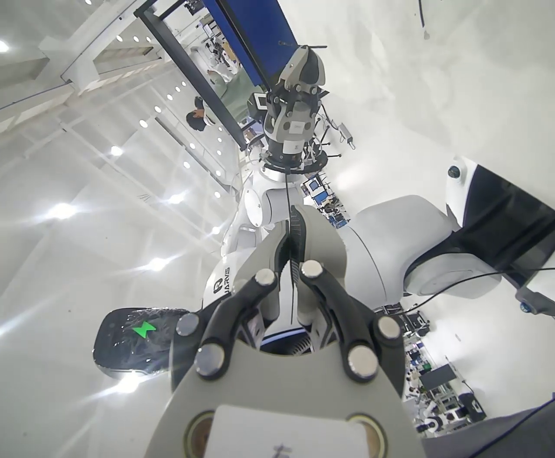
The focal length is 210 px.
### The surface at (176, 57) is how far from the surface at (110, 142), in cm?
roughly 384 centimeters

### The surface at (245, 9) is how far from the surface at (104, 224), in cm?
roughly 341 centimeters

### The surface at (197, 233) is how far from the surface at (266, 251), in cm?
roughly 479 centimeters

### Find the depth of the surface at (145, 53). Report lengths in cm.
roughly 487 centimeters

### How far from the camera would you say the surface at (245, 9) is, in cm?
roughly 115 centimeters

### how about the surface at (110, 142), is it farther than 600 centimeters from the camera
nope

